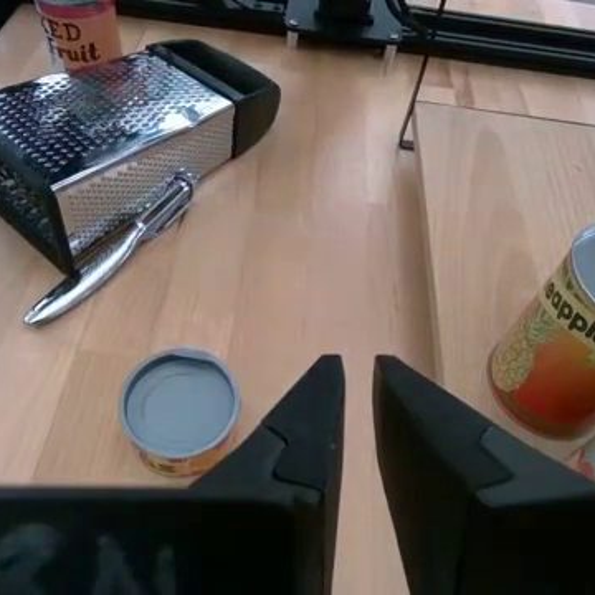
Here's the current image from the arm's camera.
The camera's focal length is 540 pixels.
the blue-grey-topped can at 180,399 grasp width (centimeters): 6.3
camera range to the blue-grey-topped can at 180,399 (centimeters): 30.0
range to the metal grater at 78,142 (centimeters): 35.1
